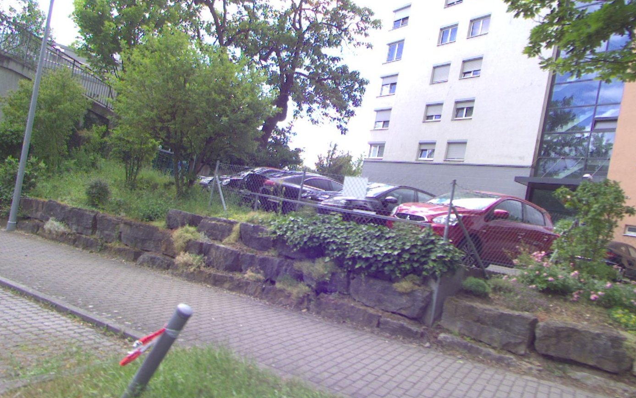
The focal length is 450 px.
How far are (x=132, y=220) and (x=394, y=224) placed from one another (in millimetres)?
5246

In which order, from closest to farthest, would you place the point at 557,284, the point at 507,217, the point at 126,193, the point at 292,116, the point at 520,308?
the point at 520,308 < the point at 557,284 < the point at 507,217 < the point at 126,193 < the point at 292,116

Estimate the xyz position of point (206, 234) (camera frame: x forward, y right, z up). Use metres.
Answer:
(8.09, -2.01, -0.62)

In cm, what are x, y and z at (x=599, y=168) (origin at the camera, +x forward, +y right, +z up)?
(2438, 1492, 153)

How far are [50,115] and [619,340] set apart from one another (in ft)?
47.6

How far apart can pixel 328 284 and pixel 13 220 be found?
8333 millimetres

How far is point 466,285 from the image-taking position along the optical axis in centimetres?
591

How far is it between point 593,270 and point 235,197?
7476 mm

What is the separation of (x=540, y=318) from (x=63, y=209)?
32.5 feet

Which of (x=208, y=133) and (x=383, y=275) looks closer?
(x=383, y=275)

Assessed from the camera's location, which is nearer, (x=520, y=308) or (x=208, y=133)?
(x=520, y=308)

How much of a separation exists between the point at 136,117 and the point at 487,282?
26.6 ft

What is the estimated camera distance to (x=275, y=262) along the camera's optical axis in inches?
278

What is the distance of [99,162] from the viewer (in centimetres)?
1625

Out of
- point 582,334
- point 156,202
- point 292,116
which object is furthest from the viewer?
point 292,116

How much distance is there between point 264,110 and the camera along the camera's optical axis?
1167 centimetres

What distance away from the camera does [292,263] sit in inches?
272

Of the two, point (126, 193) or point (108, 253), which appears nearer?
point (108, 253)

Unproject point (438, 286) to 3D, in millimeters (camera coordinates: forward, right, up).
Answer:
(5817, 1540, -1079)

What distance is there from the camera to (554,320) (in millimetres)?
5240

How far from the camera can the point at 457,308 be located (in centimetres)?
561

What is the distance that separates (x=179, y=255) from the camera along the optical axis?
26.5 feet

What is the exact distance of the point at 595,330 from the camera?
4.87 metres
